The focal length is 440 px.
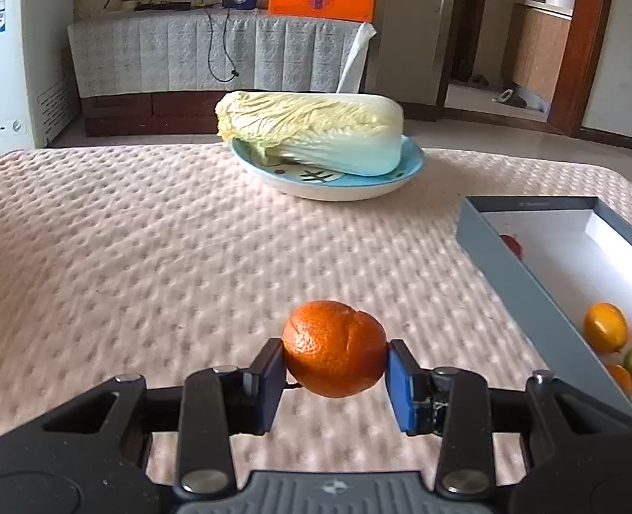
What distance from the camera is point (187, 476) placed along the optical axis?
62 millimetres

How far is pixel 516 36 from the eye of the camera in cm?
298.0

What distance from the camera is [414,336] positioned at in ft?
0.93

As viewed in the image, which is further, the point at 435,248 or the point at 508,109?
the point at 508,109

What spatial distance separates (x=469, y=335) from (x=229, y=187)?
0.27m

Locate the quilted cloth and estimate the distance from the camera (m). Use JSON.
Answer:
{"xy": [130, 254], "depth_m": 0.330}

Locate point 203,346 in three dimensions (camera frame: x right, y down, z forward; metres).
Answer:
(-0.070, 0.056, 0.264)

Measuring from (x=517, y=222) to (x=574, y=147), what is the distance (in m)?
2.44

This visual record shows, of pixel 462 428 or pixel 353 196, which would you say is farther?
pixel 353 196

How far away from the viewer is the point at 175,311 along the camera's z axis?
28.6cm

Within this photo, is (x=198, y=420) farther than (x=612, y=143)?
No

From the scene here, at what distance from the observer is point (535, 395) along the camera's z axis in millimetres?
86

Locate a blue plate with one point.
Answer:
(411, 165)

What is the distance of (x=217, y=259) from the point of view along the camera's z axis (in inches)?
13.19

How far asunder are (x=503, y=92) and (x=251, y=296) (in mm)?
3486

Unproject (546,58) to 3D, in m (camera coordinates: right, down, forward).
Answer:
(1.671, -1.449, 2.670)

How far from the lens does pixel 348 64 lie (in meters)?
1.63

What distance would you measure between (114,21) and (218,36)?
0.44 meters

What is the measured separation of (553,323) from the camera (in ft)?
0.83
